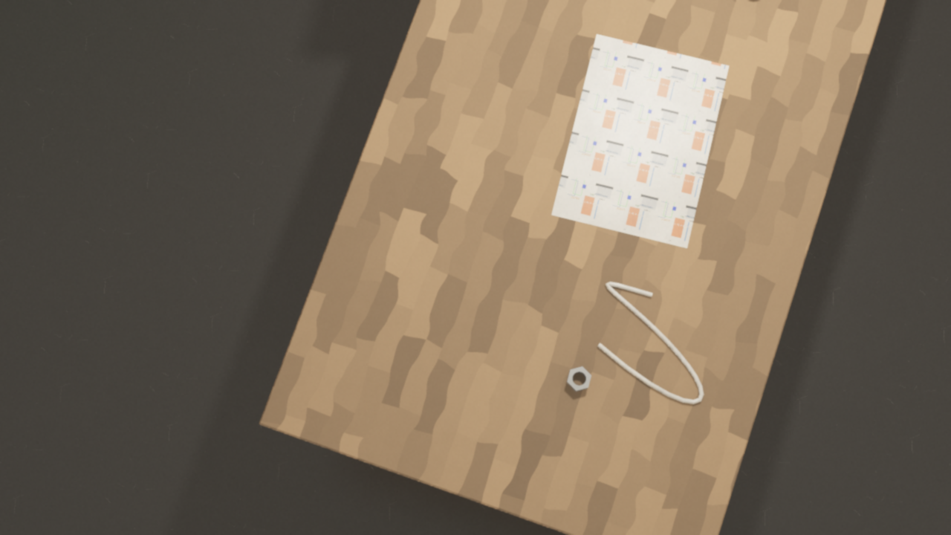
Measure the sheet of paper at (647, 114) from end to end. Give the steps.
True span ≈ 29.4 cm
Edge pixels: (619, 231), (663, 51)
Span in pixels = √((663 − 619)² + (231 − 51)²) = 185 px
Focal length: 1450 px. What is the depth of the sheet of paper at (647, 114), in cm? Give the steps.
Depth = focal length × true span / span in pixels = 1450 × 29.4 / 185 = 230.4 cm
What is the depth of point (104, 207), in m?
2.861
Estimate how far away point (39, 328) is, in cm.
281.4
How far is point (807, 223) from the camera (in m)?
2.189
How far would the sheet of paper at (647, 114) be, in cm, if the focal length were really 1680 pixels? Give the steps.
Depth = focal length × true span / span in pixels = 1680 × 29.4 / 185 = 267.0 cm
